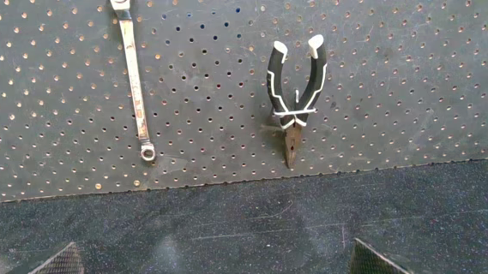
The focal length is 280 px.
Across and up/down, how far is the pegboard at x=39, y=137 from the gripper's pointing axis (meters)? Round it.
0.23 m to the left / 0.06 m down.

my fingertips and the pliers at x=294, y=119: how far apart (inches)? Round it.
9 in.

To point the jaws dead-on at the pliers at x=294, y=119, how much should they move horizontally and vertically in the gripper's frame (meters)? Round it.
0.08 m to the right / 0.03 m down.

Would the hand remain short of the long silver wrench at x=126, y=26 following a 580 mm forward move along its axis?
No.

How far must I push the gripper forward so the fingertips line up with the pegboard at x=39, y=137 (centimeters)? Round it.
23 cm.

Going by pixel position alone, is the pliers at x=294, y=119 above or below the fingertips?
Above.

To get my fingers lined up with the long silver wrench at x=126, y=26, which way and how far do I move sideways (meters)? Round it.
0.10 m to the left.

